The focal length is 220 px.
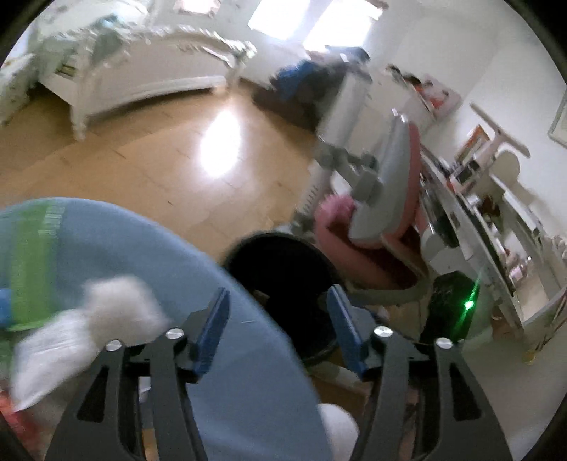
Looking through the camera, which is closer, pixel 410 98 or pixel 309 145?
pixel 410 98

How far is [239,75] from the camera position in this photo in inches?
80.65

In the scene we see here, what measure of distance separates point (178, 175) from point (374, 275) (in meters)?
1.047

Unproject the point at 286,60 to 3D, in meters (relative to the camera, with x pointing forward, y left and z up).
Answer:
(2.423, -0.109, 2.551)

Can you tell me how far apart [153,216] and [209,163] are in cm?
54.8

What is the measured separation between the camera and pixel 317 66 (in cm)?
187.3

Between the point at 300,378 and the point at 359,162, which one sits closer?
the point at 300,378

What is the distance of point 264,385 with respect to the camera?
171 mm

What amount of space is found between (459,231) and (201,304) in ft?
1.413

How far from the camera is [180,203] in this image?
968 mm

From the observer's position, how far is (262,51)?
2.448 m

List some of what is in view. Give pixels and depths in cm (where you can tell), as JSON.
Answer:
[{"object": "cluttered white desk", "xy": [489, 227]}, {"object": "white plastic wrapper", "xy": [50, 358]}, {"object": "white bed", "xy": [149, 78], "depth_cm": 107.0}, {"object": "wooden floor", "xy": [142, 160], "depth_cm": 100.1}, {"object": "black round bin", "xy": [284, 270], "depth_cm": 54.2}]

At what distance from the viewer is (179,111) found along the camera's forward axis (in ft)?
4.819

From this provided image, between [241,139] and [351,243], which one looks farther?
[241,139]

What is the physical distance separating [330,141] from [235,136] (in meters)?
1.199

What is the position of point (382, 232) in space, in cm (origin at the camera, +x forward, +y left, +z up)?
(51.8, -26.3, 1.1)

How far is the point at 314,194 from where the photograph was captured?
74.5 centimetres

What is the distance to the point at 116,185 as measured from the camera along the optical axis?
2.721 ft
